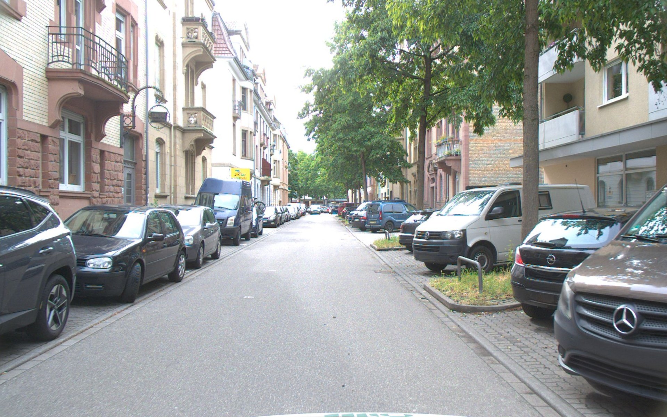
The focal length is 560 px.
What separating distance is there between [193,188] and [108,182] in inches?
415

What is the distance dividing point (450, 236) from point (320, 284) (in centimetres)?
315

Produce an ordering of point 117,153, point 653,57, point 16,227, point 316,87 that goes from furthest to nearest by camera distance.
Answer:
1. point 316,87
2. point 117,153
3. point 653,57
4. point 16,227

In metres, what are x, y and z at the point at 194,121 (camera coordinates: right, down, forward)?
(-6.46, -3.55, 25.02)

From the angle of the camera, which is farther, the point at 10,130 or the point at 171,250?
the point at 10,130

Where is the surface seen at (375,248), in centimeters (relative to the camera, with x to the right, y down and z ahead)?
(138, 155, 2116)

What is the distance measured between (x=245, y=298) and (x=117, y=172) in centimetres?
1008

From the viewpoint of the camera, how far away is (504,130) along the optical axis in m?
33.8

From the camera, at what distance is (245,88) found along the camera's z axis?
4493cm

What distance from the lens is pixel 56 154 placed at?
46.2ft

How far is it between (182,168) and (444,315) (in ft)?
62.2

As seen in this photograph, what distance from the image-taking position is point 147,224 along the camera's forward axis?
31.5 ft

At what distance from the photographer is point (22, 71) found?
39.3 ft

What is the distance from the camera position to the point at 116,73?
49.5 feet

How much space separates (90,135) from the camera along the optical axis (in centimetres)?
1558

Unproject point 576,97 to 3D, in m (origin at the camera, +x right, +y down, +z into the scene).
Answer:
(10.24, -4.42, 24.18)

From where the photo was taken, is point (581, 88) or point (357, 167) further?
point (357, 167)

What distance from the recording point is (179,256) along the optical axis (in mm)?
11051

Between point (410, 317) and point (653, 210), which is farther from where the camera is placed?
point (410, 317)

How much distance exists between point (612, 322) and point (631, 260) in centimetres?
53

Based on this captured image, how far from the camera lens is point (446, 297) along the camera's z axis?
9006 mm

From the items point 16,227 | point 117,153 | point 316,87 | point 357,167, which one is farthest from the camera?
point 357,167

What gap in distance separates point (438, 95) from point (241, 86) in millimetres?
22640
